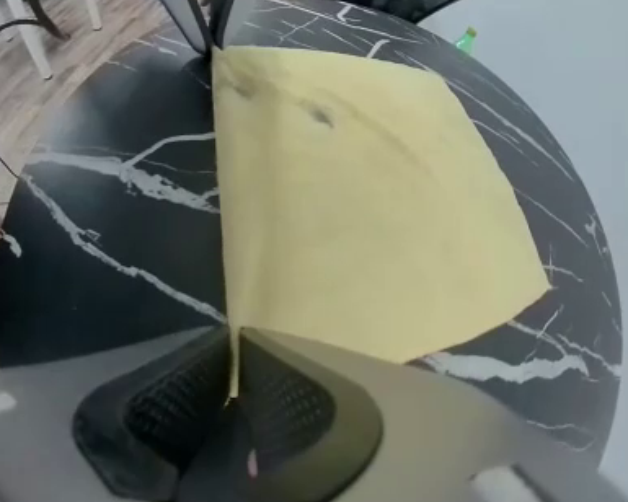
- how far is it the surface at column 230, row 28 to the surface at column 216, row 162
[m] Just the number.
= 0.127
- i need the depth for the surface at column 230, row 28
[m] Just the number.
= 0.142
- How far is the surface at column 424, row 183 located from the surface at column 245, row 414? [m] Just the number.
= 0.183
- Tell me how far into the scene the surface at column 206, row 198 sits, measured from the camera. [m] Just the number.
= 0.124
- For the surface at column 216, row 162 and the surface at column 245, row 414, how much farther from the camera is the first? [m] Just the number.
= 0.021
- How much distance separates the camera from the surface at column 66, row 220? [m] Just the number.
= 0.089
